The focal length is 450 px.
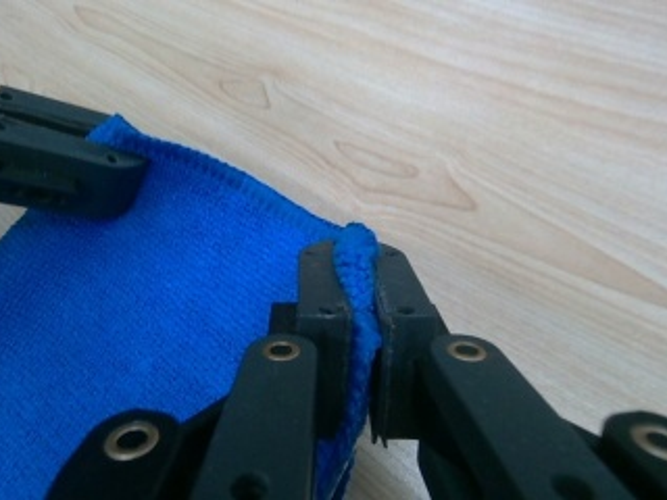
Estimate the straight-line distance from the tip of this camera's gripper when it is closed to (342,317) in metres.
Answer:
0.039

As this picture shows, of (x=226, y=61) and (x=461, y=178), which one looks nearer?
(x=461, y=178)

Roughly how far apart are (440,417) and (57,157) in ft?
0.367

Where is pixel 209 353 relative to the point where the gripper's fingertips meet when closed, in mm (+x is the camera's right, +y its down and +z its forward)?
(-34, 20, 0)

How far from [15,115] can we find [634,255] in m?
0.193

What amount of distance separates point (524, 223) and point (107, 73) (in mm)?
207

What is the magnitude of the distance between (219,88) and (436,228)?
0.122 meters

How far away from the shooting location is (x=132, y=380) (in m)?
0.113

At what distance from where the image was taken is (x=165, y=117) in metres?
0.203

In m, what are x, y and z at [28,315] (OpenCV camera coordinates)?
(-0.080, 0.017, 0.113)

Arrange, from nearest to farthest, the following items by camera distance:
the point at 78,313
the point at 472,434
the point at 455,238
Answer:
the point at 472,434
the point at 78,313
the point at 455,238

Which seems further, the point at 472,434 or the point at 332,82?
the point at 332,82

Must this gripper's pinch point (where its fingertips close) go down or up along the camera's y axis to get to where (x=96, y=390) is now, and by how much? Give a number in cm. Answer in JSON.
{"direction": "down", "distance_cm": 2.9}

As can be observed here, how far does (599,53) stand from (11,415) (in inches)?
9.82

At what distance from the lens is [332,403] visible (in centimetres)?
7.6

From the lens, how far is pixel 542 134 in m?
0.181

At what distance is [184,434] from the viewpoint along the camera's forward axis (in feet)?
0.178

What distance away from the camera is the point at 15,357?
0.109 metres

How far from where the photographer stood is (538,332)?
14.2 cm

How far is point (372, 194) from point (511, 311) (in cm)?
6.4

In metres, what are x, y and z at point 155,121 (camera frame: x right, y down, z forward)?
(-0.081, -0.058, 0.202)

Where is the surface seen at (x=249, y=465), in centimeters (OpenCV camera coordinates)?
(-0.9, 2.3, 4.9)

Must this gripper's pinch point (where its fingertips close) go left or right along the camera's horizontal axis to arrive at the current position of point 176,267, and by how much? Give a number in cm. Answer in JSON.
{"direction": "left", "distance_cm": 4.5}

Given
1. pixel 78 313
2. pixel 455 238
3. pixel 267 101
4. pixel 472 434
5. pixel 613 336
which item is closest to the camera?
pixel 472 434

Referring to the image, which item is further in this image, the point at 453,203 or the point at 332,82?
the point at 332,82

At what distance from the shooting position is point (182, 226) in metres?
0.122

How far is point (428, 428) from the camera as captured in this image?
0.071 m
